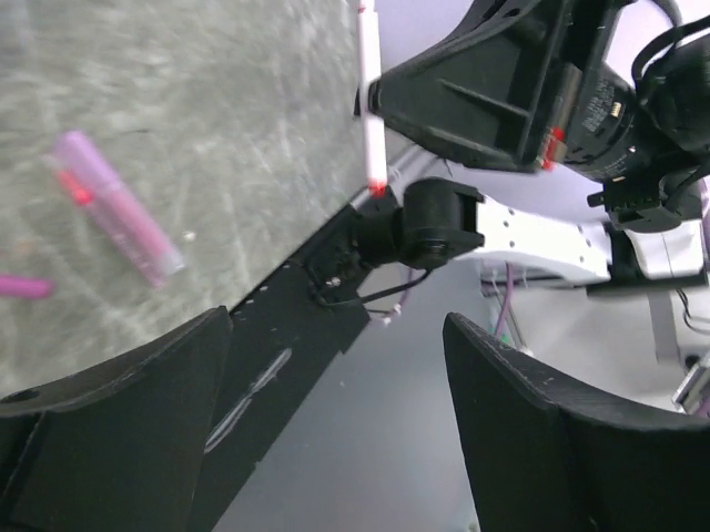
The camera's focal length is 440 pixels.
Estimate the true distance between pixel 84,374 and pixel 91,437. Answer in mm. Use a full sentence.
The Euclidean distance from pixel 84,374 to pixel 91,437 measures 23 mm.
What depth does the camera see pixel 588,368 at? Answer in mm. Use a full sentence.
Along the camera's viewing axis, pixel 588,368 is 944 mm out.
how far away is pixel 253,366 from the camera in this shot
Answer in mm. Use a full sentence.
The camera is separated from pixel 253,366 by 391 mm.
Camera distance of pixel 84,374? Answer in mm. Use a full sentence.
The scene depth at pixel 84,374 is 89 mm.
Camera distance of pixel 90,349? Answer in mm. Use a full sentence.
Seen from the camera, pixel 90,349 lies at a depth of 295 mm.
